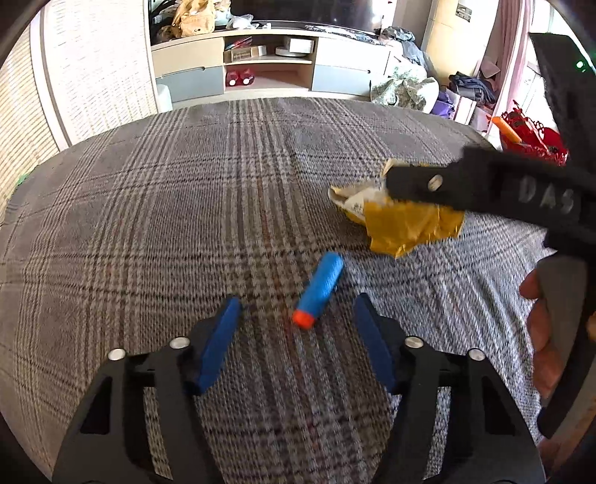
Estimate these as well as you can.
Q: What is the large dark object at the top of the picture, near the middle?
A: It looks like a television screen.
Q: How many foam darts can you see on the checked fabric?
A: Just one.
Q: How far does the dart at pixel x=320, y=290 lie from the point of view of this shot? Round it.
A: 5 inches.
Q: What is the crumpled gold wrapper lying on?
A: It is lying on a grey checked fabric surface.
